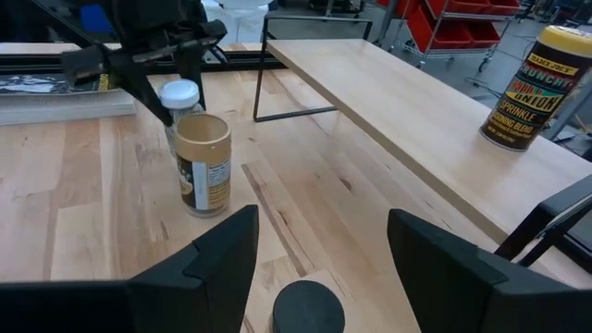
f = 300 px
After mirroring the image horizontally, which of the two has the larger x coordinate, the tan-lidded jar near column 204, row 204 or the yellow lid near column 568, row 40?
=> the tan-lidded jar
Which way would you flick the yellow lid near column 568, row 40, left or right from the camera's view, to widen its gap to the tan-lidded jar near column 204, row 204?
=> right
